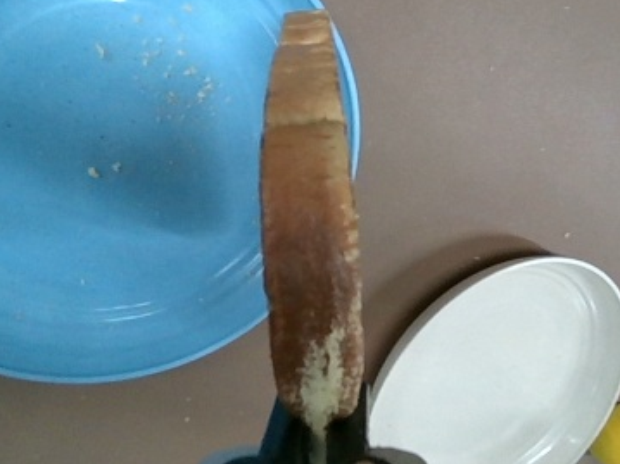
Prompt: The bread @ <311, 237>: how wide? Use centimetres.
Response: 1.7

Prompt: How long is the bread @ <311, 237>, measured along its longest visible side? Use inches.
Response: 4.0

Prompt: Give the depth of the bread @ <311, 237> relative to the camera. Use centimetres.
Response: 11.6

